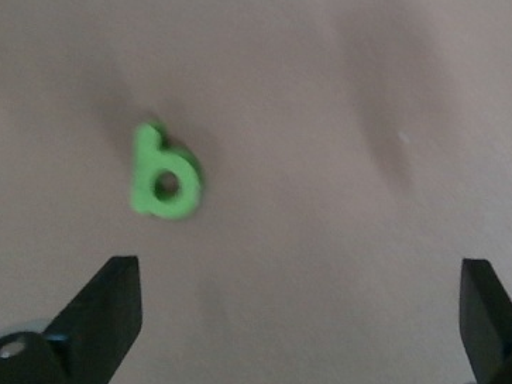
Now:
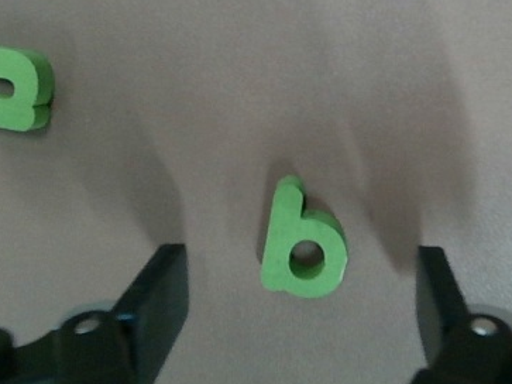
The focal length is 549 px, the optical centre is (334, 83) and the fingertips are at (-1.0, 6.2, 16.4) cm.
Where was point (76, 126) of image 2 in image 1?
out of view
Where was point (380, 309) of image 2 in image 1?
[233, 228]
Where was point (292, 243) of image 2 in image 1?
[153, 173]
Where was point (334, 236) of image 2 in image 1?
[188, 167]
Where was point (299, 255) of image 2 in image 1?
[164, 185]
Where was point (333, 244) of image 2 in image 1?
[188, 174]
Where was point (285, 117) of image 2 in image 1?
[144, 73]
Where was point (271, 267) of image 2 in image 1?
[138, 193]
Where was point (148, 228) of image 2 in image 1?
[38, 167]
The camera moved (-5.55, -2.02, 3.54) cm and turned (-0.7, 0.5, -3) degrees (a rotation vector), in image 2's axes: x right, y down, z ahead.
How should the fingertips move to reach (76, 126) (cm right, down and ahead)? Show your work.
Match in image 1: out of view, so can't triangulate
Depth ≈ 16.6 cm
Right of the camera = (x − centre x) × depth ÷ focal length = (76 − 334) × 16.6 ÷ 549 = -7.8 cm
Down from the camera = (y − centre y) × depth ÷ focal length = (126 − 83) × 16.6 ÷ 549 = 1.3 cm
From the fingertips = (right, down, depth) − fingertips = (-7.8, 1.3, 16.6) − (-1.0, 6.2, 16.4) = (-6.8, -4.9, 0.2) cm
If I closed now, would that point be between the fingertips? no
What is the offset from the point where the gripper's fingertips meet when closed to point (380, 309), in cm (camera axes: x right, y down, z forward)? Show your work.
Match in image 1: (233, 228)
Lens distortion: small
With the camera's turn undone = (233, 228) rotated by (0.7, -0.5, 3) degrees = (221, 215)
Parallax in x = 221 − 380 = -159 px
Pixels from centre = 221 − 334 = -113 px
Depth = (focal length × move right − pixels from centre × move ahead) ÷ parallax = (549 × (-5.55) − (-113) × 3.54) ÷ (-159) = (-3046.95 − (-400.02)) ÷ (-159) = -2646.93 ÷ (-159) = 16.6 cm
Right of the camera = (x − centre x) × depth ÷ focal length = (380 − 334) × 16.6 ÷ 549 = 1.4 cm
Down from the camera = (y − centre y) × depth ÷ focal length = (309 − 83) × 16.6 ÷ 549 = 6.8 cm
From the fingertips = (right, down, depth) − fingertips = (1.4, 6.8, 16.6) − (-1.0, 6.2, 16.4) = (2.4, 0.6, 0.2) cm
If I closed now, would that point be between the fingertips? maybe
